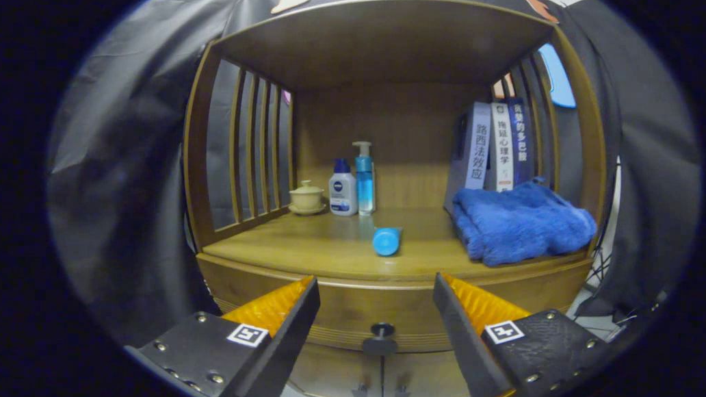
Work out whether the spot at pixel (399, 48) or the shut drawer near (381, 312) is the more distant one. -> The spot at pixel (399, 48).
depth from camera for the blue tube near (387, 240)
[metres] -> 0.262m.
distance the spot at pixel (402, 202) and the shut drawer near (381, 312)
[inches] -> 15.6in.
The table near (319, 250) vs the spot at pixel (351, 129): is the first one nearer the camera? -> Yes.
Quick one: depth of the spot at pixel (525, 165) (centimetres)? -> 31.1cm.
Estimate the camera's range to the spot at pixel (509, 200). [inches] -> 10.3in.
